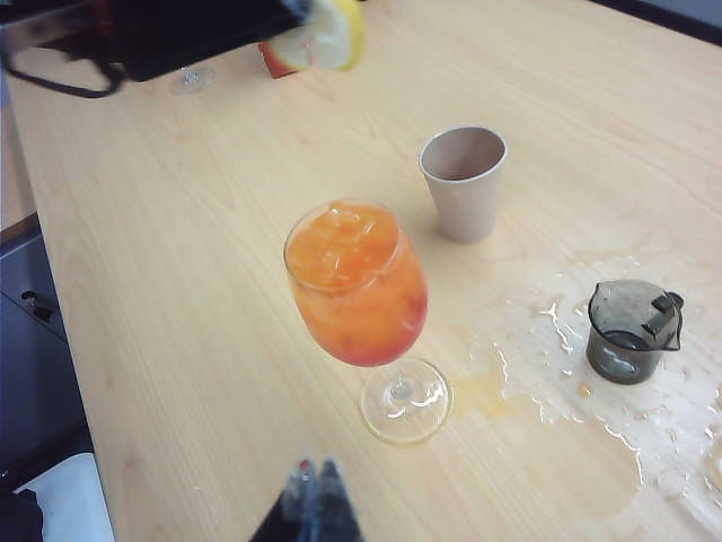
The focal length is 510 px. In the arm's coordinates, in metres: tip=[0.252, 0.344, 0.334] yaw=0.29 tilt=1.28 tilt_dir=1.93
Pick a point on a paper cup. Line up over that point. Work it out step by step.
Paper cup: pixel (463, 182)
Spot straight below the gripper: below the image
Gap right in the image ~ 0.045 m
Gap up in the image ~ 0.307 m
Image right, in the arm's axes = (cos(yaw), sin(yaw)) = (cos(0.29), sin(0.29)) = (0.958, 0.286)
Image up, in the arm's axes = (-sin(yaw), cos(yaw)) = (-0.286, 0.958)
Move = gap right * image right + gap up * image up = 0.045 * (0.958, 0.286) + 0.307 * (-0.286, 0.958) = (-0.045, 0.307) m
New position = tip + move = (0.252, 0.344) + (-0.045, 0.307) = (0.207, 0.651) m
Distance to move = sqrt((-0.045)**2 + 0.307**2) = 0.310 m
Lined up before moving (within 0.02 m)? 0.310 >= 0.02, so no
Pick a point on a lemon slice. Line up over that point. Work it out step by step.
Lemon slice: pixel (328, 34)
Spot straight below the gripper: below the image
Gap right in the image ~ -0.014 m
Gap up in the image ~ 0.193 m
Image right, in the arm's axes = (cos(yaw), sin(yaw)) = (cos(0.29), sin(0.29)) = (0.958, 0.286)
Image up, in the arm's axes = (-sin(yaw), cos(yaw)) = (-0.286, 0.958)
Move = gap right * image right + gap up * image up = -0.014 * (0.958, 0.286) + 0.193 * (-0.286, 0.958) = (-0.069, 0.181) m
New position = tip + move = (0.252, 0.344) + (-0.069, 0.181) = (0.183, 0.525) m
Distance to move = sqrt((-0.069)**2 + 0.181**2) = 0.194 m
Lined up before moving (within 0.02 m)? 0.194 >= 0.02, so no
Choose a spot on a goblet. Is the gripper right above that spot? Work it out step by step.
Goblet: pixel (358, 283)
Spot straight below the gripper: below the image
Gap right in the image ~ -0.019 m
Gap up in the image ~ 0.127 m
Image right, in the arm's axes = (cos(yaw), sin(yaw)) = (cos(0.29), sin(0.29)) = (0.958, 0.286)
Image up, in the arm's axes = (-sin(yaw), cos(yaw)) = (-0.286, 0.958)
Move = gap right * image right + gap up * image up = -0.019 * (0.958, 0.286) + 0.127 * (-0.286, 0.958) = (-0.055, 0.116) m
New position = tip + move = (0.252, 0.344) + (-0.055, 0.116) = (0.197, 0.460) m
Distance to move = sqrt((-0.055)**2 + 0.116**2) = 0.128 m
Lined up (within 0.02 m)? 0.128 >= 0.02, so no
